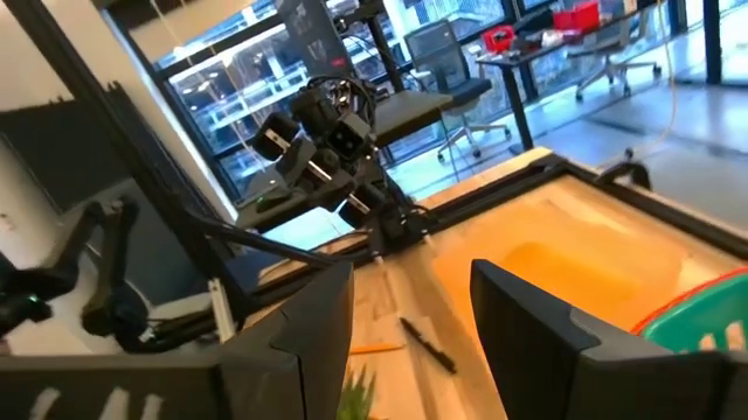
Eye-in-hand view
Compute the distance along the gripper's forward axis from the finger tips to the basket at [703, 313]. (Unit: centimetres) 17.4 centimetres
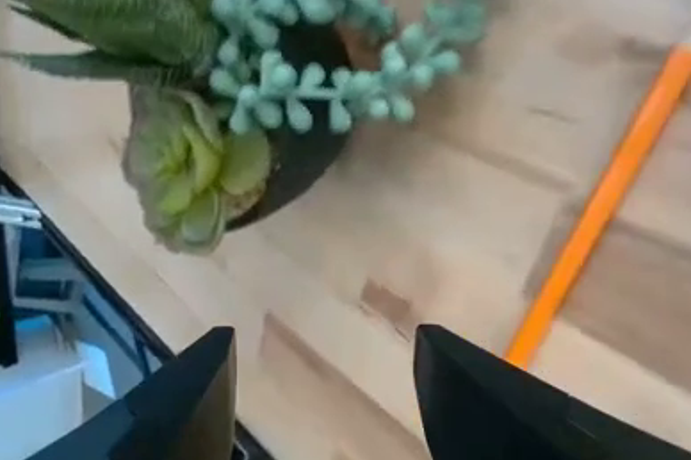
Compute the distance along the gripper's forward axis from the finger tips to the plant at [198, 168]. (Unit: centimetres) 9.8 centimetres
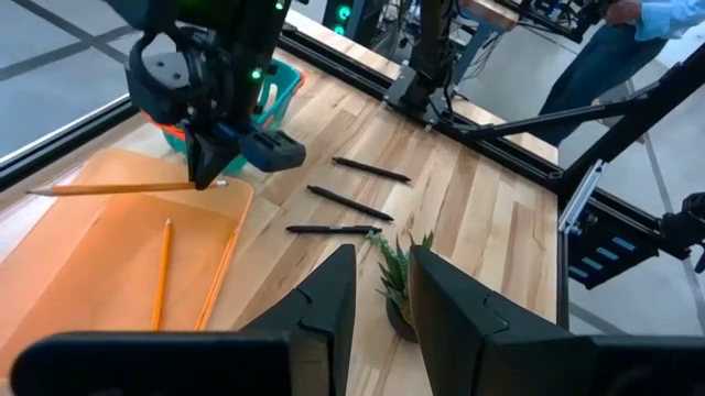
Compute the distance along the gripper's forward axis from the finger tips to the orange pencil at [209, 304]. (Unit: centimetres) 24.9 centimetres
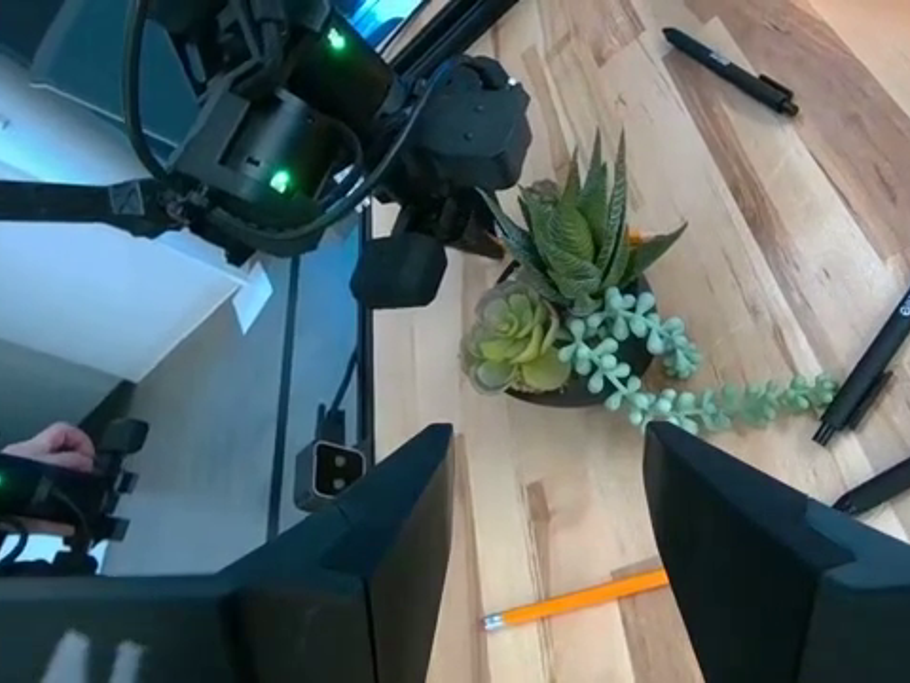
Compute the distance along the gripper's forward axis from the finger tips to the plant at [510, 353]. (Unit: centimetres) 19.4 centimetres
